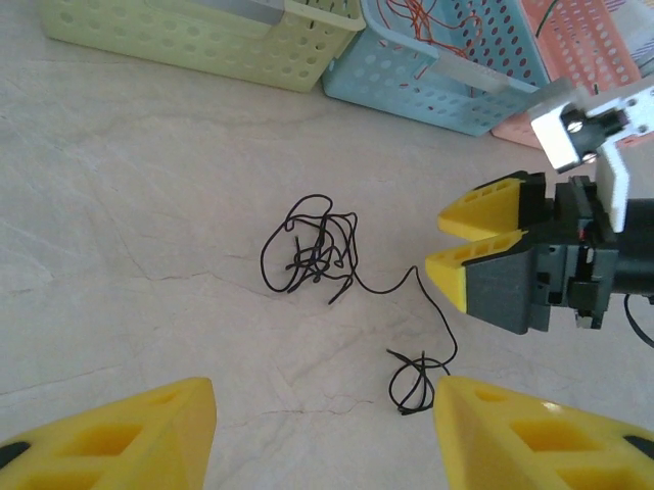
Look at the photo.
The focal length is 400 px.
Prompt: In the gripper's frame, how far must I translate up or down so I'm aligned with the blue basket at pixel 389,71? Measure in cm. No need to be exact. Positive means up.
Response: 6

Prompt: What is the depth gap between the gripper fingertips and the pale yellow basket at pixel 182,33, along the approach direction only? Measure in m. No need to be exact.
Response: 0.23

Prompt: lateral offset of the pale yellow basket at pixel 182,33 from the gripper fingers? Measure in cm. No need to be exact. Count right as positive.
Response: -9

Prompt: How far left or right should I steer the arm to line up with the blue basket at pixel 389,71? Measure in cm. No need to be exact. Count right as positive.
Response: 6

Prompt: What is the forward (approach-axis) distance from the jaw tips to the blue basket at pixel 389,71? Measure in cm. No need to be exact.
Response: 28

